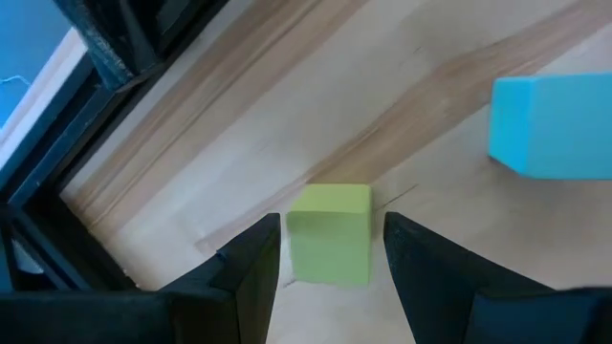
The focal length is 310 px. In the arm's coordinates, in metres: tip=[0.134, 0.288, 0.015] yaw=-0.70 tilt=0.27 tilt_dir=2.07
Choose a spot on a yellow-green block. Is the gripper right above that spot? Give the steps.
Yellow-green block: pixel (330, 234)
Where the gripper would land: (336, 228)
Error right in the picture ~ -0.002 m
Error up in the picture ~ -0.002 m
Picture right, in the arm's axes = (cos(yaw), sin(yaw)) = (cos(-0.70), sin(-0.70)) = (0.765, -0.644)
Picture up, in the arm's axes = (-sin(yaw), cos(yaw)) = (0.644, 0.765)
Move = error right * picture right + error up * picture up = -0.002 * (0.765, -0.644) + (-0.002) * (0.644, 0.765) = (-0.003, 0.000) m
Target = tip + move = (0.134, 0.288) + (-0.003, 0.000) = (0.131, 0.288) m
Length of the move = sqrt((-0.003)**2 + 0.000**2) = 0.003 m
Lined up (within 0.02 m)? 0.003 < 0.02, so yes
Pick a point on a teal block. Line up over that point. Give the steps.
Teal block: pixel (550, 125)
Where the gripper would land: (336, 228)
Error right in the picture ~ 0.059 m
Error up in the picture ~ 0.038 m
Picture right, in the arm's axes = (cos(yaw), sin(yaw)) = (cos(-0.70), sin(-0.70)) = (0.765, -0.644)
Picture up, in the arm's axes = (-sin(yaw), cos(yaw)) = (0.644, 0.765)
Move = error right * picture right + error up * picture up = 0.059 * (0.765, -0.644) + 0.038 * (0.644, 0.765) = (0.070, -0.009) m
Target = tip + move = (0.134, 0.288) + (0.070, -0.009) = (0.204, 0.279) m
Length of the move = sqrt(0.070**2 + (-0.009)**2) = 0.071 m
Lined up before moving (within 0.02 m)? 0.071 >= 0.02, so no
